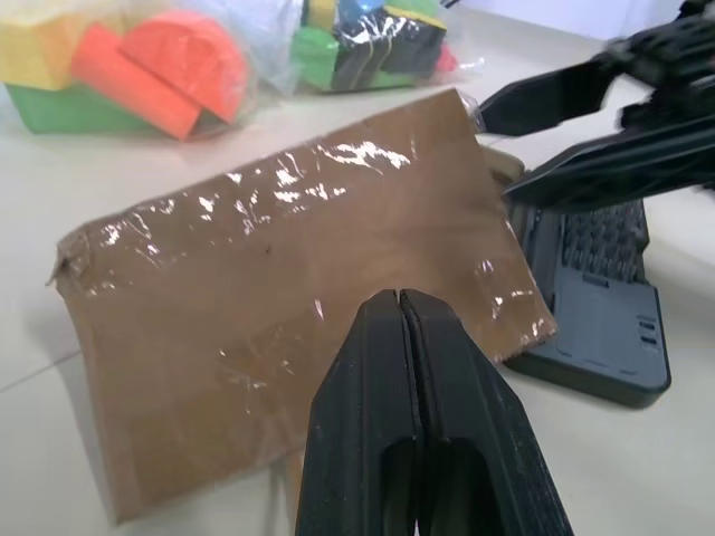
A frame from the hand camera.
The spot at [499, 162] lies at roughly 34 centimetres from the camera.
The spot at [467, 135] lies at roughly 21 centimetres from the camera.
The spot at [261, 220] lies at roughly 19 centimetres from the camera.
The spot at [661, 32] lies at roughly 18 centimetres from the camera.
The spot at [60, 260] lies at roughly 18 centimetres from the camera.
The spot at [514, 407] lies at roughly 6 centimetres from the camera.
